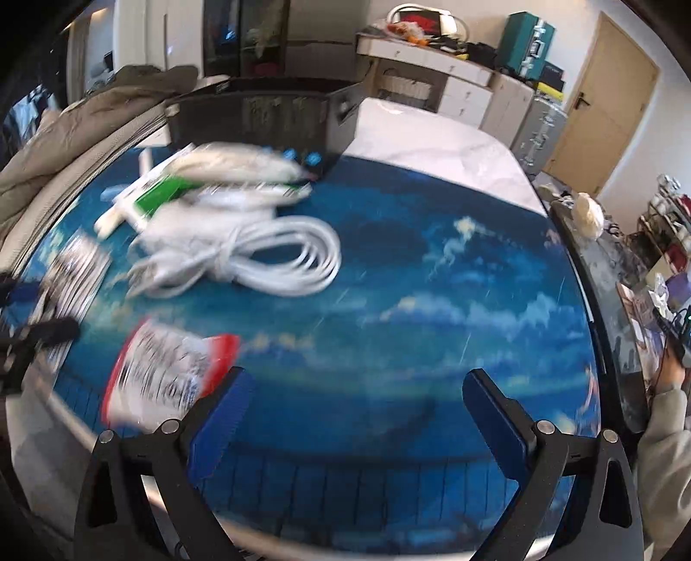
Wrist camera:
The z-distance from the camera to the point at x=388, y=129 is 32.2 cm.
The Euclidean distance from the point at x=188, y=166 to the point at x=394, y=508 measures 24.5 cm.
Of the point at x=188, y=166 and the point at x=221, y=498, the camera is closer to the point at x=221, y=498.
